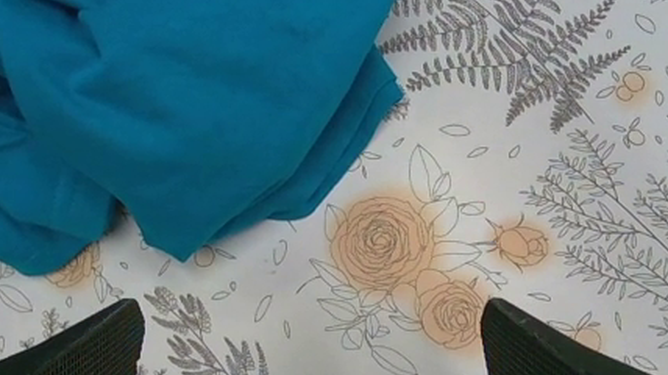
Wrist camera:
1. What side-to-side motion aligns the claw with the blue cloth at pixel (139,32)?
Left by 5.6 cm.
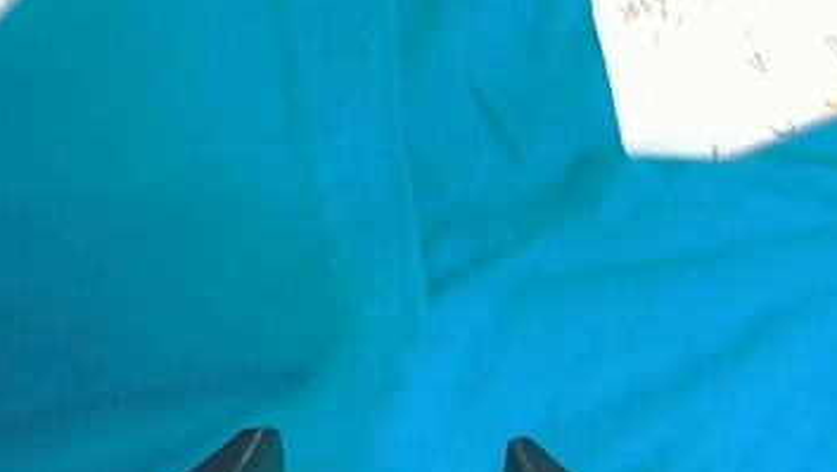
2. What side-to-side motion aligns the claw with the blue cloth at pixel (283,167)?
Left by 1.9 cm.
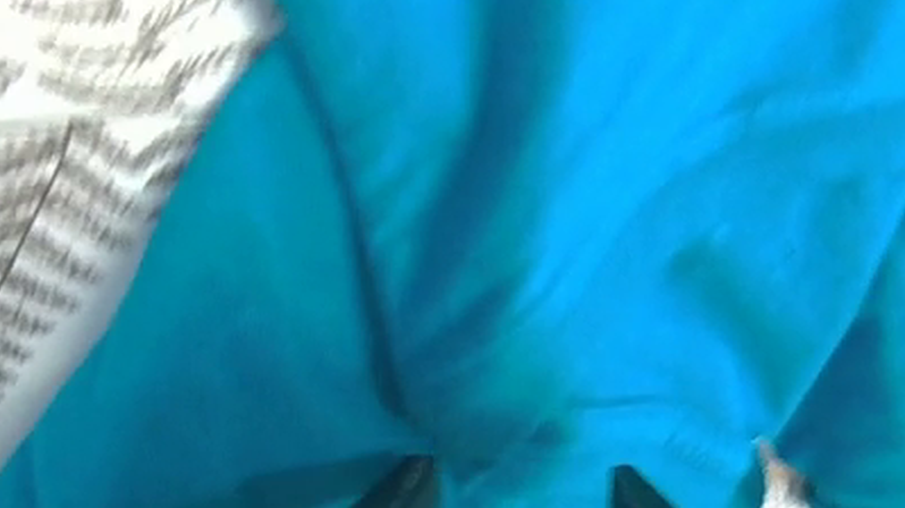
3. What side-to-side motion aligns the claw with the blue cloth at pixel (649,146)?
Right by 1.9 cm.
